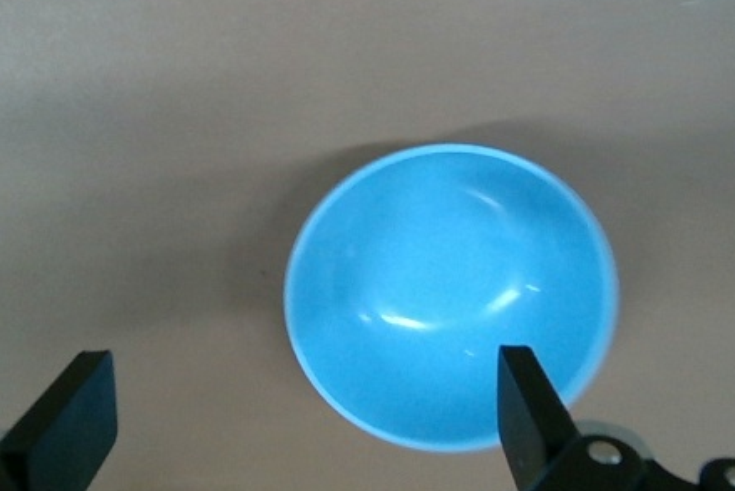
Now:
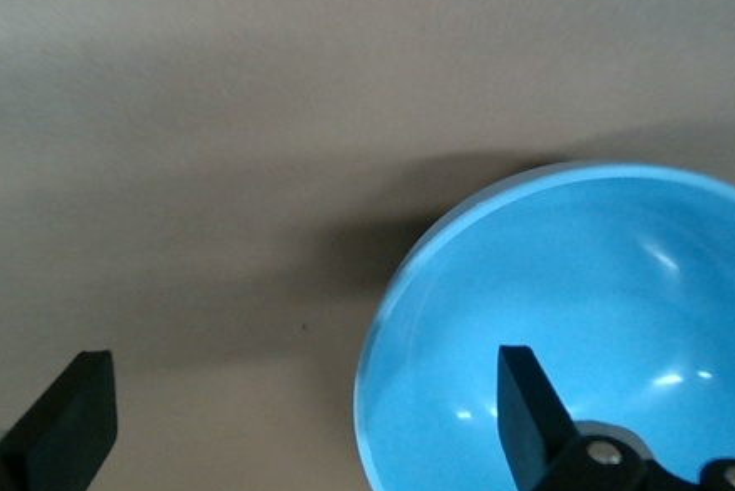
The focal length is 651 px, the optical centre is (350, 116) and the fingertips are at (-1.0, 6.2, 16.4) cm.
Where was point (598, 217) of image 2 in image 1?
[447, 179]
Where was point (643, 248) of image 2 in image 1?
[481, 200]
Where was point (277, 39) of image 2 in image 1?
[234, 70]
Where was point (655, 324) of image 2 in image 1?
[497, 253]
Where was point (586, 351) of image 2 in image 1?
[452, 275]
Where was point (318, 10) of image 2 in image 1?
[262, 50]
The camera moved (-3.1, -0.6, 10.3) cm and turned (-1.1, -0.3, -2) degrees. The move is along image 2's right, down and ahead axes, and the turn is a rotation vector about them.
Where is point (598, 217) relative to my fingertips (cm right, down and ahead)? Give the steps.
Same point in image 1: (447, 179)
Lens distortion: small
With the camera's turn undone = (447, 179) rotated by (1.1, 0.3, 2) degrees = (448, 170)
Shift in x = 448 - 598 = -150 px
Pixels from centre = 448 - 350 = 98 px
Depth = (focal length * move right - pixels from centre * move ahead) / shift = (651 * (-3.1) - 98 * 10.3) / (-150) = (-2018.1 - 1009.4) / (-150) = -3027.5 / (-150) = 20.2 cm
Right of the camera = (x - centre x) * depth / focal length = (598 - 350) * 20.2 / 651 = 7.7 cm
Down from the camera = (y - centre y) * depth / focal length = (217 - 116) * 20.2 / 651 = 3.1 cm
From the fingertips = (right, down, depth) - fingertips = (7.7, 3.1, 20.2) - (-1.0, 6.2, 16.4) = (8.7, -3.1, 3.8) cm
Between the fingers? no
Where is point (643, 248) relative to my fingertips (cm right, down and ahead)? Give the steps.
Same point in image 1: (481, 200)
Lens distortion: small
With the camera's turn undone = (481, 200) rotated by (1.1, 0.3, 2) degrees = (481, 192)
Shift in x = 481 - 643 = -162 px
Pixels from centre = 481 - 350 = 131 px
Depth = (focal length * move right - pixels from centre * move ahead) / shift = (651 * (-3.1) - 131 * 10.3) / (-162) = (-2018.1 - 1349.3) / (-162) = -3367.4 / (-162) = 20.8 cm
Right of the camera ~ 9.5 cm
Down from the camera ~ 4.3 cm
From the fingertips = (right, down, depth) - fingertips = (9.5, 4.3, 20.8) - (-1.0, 6.2, 16.4) = (10.5, -1.9, 4.4) cm
Between the fingers? no
